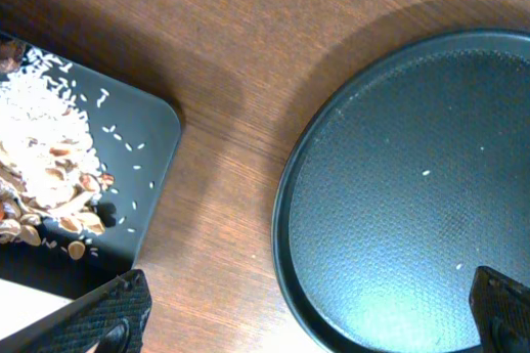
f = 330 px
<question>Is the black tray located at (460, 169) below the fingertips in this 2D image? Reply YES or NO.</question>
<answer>NO</answer>
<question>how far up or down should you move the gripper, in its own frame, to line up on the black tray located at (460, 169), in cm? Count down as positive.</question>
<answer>7</answer>
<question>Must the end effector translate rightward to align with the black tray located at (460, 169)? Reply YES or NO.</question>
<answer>YES</answer>
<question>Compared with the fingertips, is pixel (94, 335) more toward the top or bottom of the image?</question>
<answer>bottom</answer>
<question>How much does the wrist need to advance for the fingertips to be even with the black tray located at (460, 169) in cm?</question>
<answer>22</answer>
